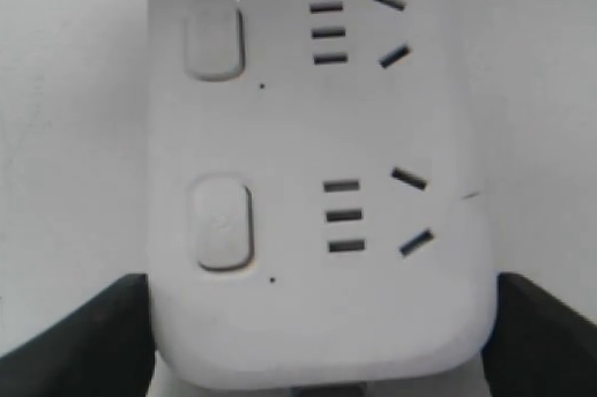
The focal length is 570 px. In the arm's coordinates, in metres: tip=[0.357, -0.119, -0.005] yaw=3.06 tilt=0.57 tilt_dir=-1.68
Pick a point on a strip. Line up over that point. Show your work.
Strip: pixel (321, 284)
Going straight down, the gripper lands at: (326, 339)
Gap right in the image: about -0.001 m
Gap up in the image: about 0.011 m
Image right, in the arm's axes = (cos(yaw), sin(yaw)) = (cos(3.06), sin(3.06)) = (-0.997, 0.082)
Image up, in the arm's axes = (-sin(yaw), cos(yaw)) = (-0.082, -0.997)
Move = gap right * image right + gap up * image up = -0.001 * (-0.997, 0.082) + 0.011 * (-0.082, -0.997) = (0.000, -0.011) m
Target = tip + move = (0.357, -0.119) + (0.000, -0.011) = (0.357, -0.130) m
Length of the move = sqrt(0.000^2 + (-0.011)^2) = 0.011 m
Lined up before moving (within 0.02 m)? 0.011 < 0.02, so yes
